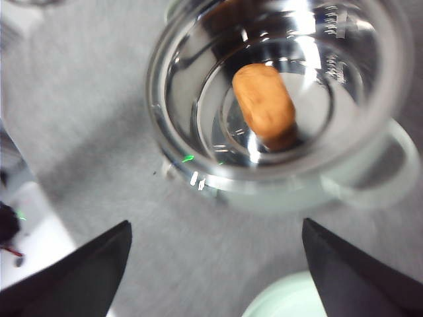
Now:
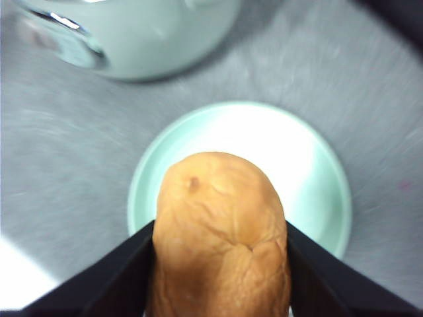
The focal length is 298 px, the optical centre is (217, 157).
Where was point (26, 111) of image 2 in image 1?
[151, 203]
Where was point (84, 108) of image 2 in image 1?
[200, 216]
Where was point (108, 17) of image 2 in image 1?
[243, 195]
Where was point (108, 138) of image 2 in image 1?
[217, 256]
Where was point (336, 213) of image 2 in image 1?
out of view
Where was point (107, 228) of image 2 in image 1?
out of view
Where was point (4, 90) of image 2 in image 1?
[136, 176]
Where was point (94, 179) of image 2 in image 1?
[198, 296]
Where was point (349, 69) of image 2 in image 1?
out of view
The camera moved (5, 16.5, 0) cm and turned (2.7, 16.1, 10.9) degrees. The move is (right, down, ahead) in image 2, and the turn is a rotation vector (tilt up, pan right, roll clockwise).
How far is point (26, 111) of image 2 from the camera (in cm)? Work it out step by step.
Match in image 1: (151, 203)
Lens distortion: small
With the camera's turn undone = (151, 203) rotated by (-2.7, -16.1, -10.9) degrees = (67, 245)
Parallax in y = 245 - 111 = 134 px
Pixels from centre = 245 - 157 = 88 px
Depth = (focal length * move down - pixels from centre * move ahead) / parallax = (298 * 16.5 - 88 * 0) / 134 = (4917 - 0) / 134 = 4917 / 134 = 36.7 cm
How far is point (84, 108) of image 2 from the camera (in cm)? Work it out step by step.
Match in image 1: (200, 216)
Lens distortion: small
With the camera's turn undone = (200, 216) rotated by (-2.7, -16.1, -10.9) degrees = (126, 245)
Parallax in y = 245 - 108 = 137 px
Pixels from centre = 245 - 157 = 88 px
Depth = (focal length * move down - pixels from centre * move ahead) / parallax = (298 * 16.5 - 88 * 0) / 137 = (4917 - 0) / 137 = 4917 / 137 = 35.9 cm
